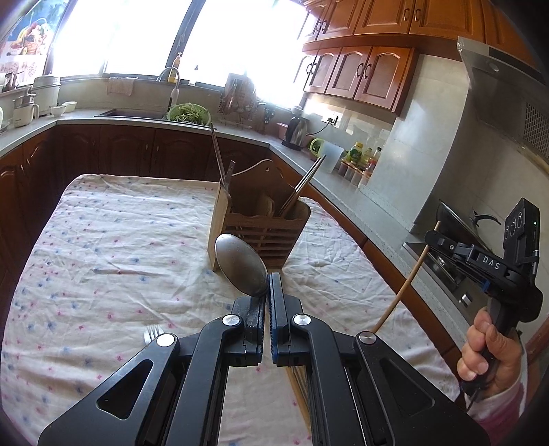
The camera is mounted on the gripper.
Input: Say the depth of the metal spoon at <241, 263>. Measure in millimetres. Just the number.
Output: 99
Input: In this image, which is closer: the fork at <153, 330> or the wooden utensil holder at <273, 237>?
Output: fork
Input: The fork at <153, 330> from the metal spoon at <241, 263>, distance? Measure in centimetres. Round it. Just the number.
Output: 21
